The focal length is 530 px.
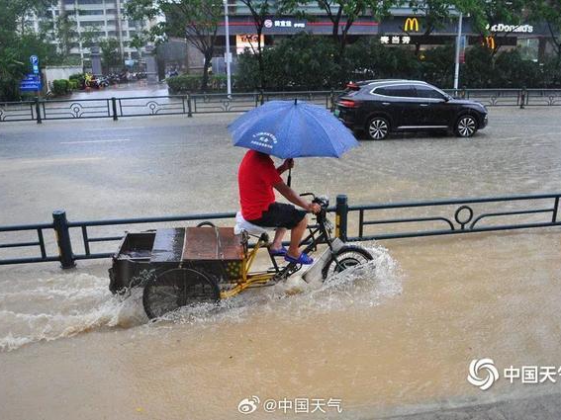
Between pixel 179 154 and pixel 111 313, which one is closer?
pixel 111 313

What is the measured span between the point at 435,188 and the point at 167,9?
72.2 feet

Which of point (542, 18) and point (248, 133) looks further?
point (542, 18)

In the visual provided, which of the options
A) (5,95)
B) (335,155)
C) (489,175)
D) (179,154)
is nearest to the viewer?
(335,155)

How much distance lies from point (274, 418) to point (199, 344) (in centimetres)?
117

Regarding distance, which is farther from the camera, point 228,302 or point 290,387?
point 228,302

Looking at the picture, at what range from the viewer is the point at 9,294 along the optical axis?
5714mm

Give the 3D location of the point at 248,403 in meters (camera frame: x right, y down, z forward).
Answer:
(-0.23, 1.40, 3.82)

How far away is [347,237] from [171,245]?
2695 mm

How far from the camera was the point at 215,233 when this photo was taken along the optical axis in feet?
17.4

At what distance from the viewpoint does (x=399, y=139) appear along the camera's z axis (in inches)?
579

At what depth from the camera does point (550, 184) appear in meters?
9.72

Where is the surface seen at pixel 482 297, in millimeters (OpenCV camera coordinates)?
(2058, 898, 5371)

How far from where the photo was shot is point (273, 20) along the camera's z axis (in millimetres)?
30295

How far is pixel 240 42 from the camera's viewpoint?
32.5 meters

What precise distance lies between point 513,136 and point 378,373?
12811 mm

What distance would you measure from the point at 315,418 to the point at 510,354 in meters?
1.83

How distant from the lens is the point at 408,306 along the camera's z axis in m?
5.21

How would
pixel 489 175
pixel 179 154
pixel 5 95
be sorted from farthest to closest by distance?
pixel 5 95, pixel 179 154, pixel 489 175

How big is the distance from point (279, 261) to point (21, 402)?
316 cm

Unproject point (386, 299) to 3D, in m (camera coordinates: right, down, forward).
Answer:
(1.07, 0.91, 5.35)

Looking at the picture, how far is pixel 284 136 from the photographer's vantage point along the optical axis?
4.68 m

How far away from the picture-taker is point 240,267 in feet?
16.0
